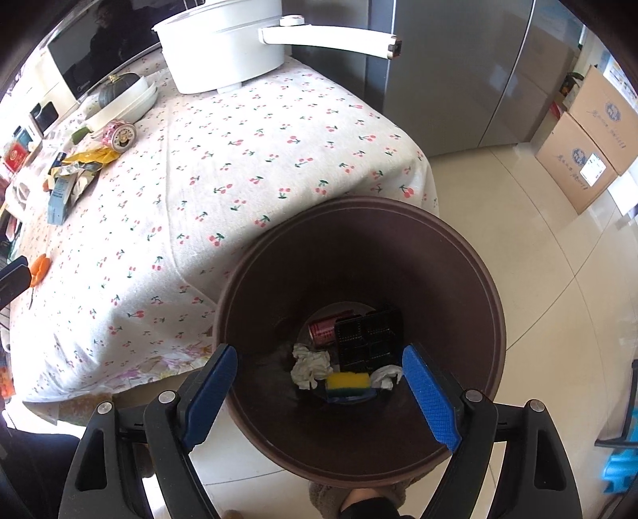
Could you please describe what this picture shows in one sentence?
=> A two-jawed gripper with blue pads is held over a round, dark brown container with a few discarded-looking items inside, next to a table with a floral cloth and a white pot on it.
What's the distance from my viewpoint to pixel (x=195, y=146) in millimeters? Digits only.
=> 236
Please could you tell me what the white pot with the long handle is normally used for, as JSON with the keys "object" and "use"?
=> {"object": "white pot with a long handle", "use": "cooking or heating food and liquids"}
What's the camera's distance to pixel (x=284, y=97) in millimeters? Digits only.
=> 272
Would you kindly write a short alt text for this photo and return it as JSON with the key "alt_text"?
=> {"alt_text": "Gripper with blue pads above a brown bin beside a cloth-covered kitchen table"}
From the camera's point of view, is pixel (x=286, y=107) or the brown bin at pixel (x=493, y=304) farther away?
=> pixel (x=286, y=107)
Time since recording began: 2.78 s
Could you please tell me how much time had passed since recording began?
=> 2.78 s had passed since recording began.
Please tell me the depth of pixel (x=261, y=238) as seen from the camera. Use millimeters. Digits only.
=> 205
